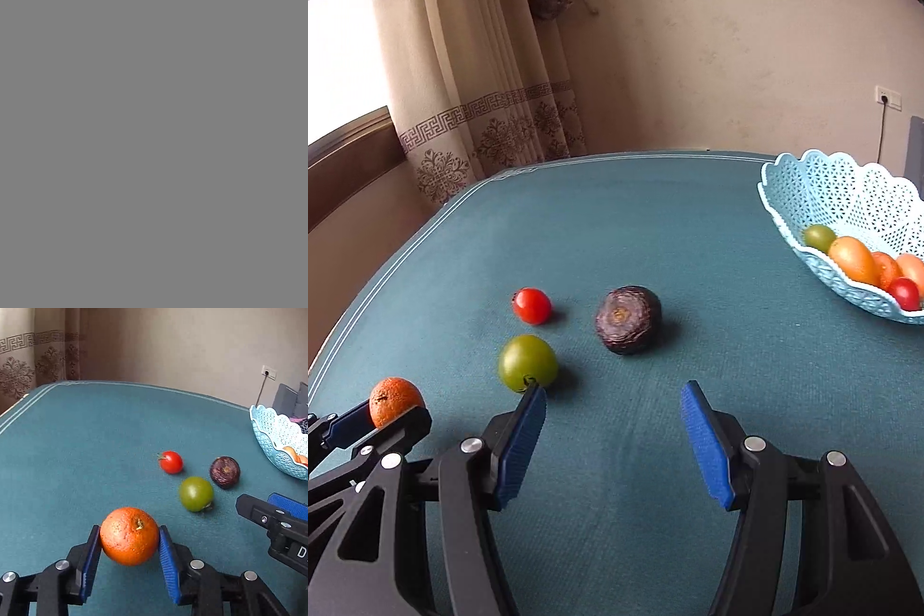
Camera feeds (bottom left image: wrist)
Input: What distance is the dark purple fruit at pixel column 224, row 472 from the camera at?
Options: 13.3 centimetres | 9.0 centimetres | 19.7 centimetres | 29.1 centimetres
Output: 19.7 centimetres
Input: Estimate the red tomato at pixel column 171, row 462's real width, not how big it looks in the image.
Options: 2.9 centimetres | 5.4 centimetres
Output: 2.9 centimetres
Input: Can you see whether the light blue lattice basket at pixel column 277, row 433 or the green tomato at pixel column 195, row 493 is farther from the camera?
Options: the green tomato | the light blue lattice basket
Output: the light blue lattice basket
Input: How far is the green tomato at pixel column 195, row 493 located from the red tomato at pixel column 171, row 462?
Options: 8.3 centimetres | 20.6 centimetres | 5.3 centimetres | 13.1 centimetres
Output: 5.3 centimetres
